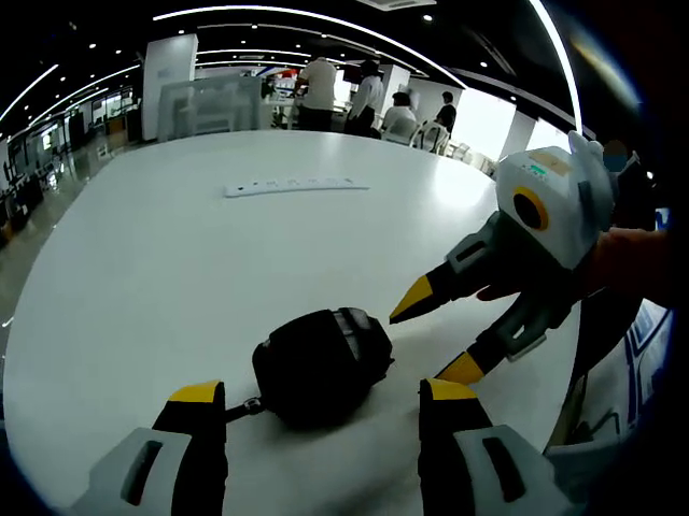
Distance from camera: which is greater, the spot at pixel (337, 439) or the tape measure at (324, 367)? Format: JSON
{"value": "spot at pixel (337, 439)"}
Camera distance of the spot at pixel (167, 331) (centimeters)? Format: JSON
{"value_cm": 16.5}
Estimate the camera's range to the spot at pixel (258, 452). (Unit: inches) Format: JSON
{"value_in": 4.7}
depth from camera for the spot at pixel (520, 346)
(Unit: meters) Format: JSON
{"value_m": 0.106}
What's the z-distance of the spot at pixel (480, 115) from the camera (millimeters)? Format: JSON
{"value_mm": 3297}
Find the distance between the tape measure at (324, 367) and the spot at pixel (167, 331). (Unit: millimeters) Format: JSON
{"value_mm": 155}
